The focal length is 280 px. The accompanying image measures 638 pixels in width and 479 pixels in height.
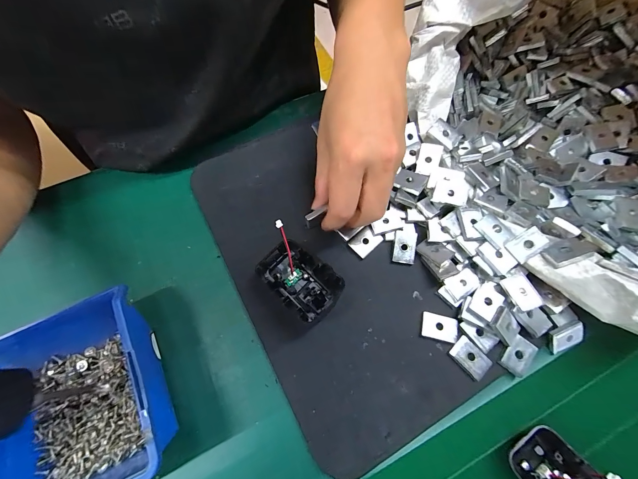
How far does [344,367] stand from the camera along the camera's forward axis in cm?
22.3

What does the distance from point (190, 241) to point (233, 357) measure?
11.2 cm

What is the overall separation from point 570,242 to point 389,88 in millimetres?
188

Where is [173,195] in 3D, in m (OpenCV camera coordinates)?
(-0.145, -0.044, 0.281)

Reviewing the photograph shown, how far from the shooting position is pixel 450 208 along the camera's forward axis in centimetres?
25.9

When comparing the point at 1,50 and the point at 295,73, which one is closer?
the point at 1,50

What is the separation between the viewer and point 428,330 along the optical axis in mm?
231

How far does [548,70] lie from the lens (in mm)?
305

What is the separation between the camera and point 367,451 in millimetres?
202

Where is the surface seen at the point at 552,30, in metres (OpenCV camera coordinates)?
(0.266, -0.238, 0.322)

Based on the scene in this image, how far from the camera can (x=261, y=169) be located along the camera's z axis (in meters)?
0.289

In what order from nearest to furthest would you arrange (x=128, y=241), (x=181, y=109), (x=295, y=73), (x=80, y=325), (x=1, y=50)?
(x=1, y=50) < (x=80, y=325) < (x=181, y=109) < (x=128, y=241) < (x=295, y=73)

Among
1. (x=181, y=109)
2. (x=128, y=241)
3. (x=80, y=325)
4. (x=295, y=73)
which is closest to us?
(x=80, y=325)

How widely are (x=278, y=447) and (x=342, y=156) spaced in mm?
213

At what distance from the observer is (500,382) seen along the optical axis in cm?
22.5

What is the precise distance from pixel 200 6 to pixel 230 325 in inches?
8.84

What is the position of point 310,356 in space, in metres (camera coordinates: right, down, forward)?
(-0.007, 0.094, 0.227)

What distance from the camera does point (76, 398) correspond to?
20.9 cm

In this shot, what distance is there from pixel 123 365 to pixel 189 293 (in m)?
0.069

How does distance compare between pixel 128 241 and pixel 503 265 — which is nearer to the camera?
pixel 503 265

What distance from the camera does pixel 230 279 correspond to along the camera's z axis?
25.1cm

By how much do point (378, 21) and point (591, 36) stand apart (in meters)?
0.278

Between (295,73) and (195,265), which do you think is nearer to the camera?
(195,265)
